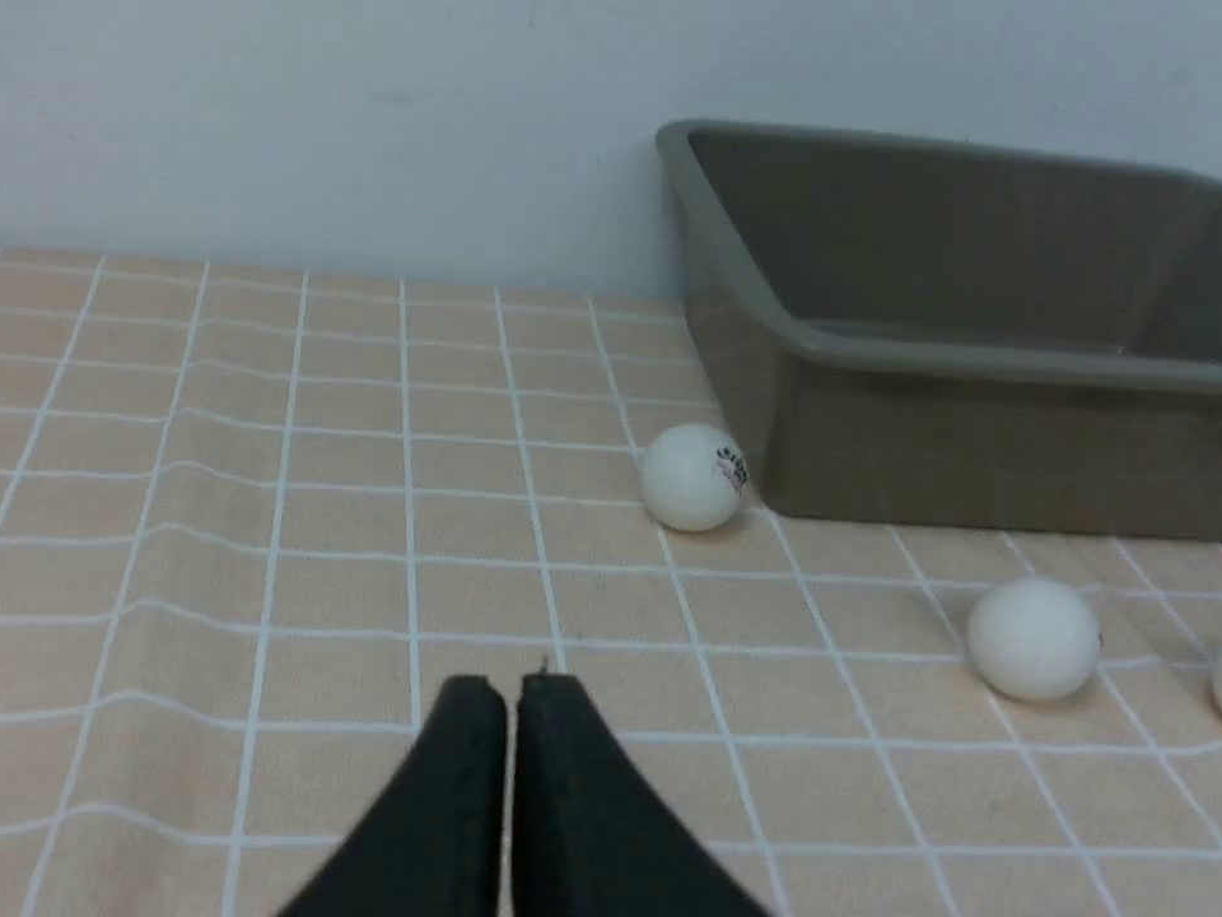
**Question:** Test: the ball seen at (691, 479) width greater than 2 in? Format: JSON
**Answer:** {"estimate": false}

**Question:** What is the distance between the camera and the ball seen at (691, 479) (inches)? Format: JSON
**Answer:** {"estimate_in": 16.3}

